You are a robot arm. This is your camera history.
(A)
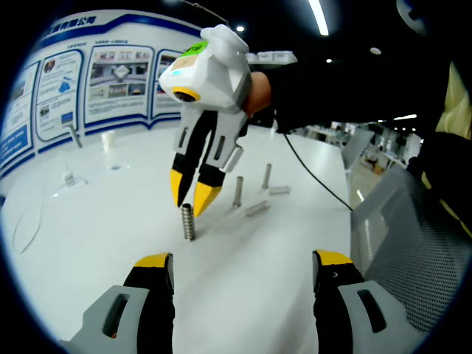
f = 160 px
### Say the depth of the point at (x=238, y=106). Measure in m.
0.139 meters.

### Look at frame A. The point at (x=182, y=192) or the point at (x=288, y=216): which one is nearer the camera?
The point at (x=182, y=192).

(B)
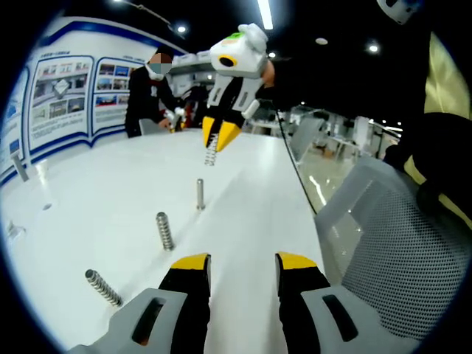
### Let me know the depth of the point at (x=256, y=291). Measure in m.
0.146 meters.

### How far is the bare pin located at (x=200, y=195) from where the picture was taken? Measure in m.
0.272 meters.

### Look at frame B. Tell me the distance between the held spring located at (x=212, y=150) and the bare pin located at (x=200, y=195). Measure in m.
0.084 meters.

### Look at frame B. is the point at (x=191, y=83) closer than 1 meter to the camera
No.

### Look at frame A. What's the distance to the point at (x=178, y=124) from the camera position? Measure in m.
2.314 meters.

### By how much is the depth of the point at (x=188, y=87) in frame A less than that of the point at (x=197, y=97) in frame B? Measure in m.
1.927 meters.

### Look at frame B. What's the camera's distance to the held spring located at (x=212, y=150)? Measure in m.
0.238 meters.

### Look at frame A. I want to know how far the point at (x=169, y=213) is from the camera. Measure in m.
0.246 meters.

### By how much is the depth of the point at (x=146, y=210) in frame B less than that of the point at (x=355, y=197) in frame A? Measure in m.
1.748 meters.

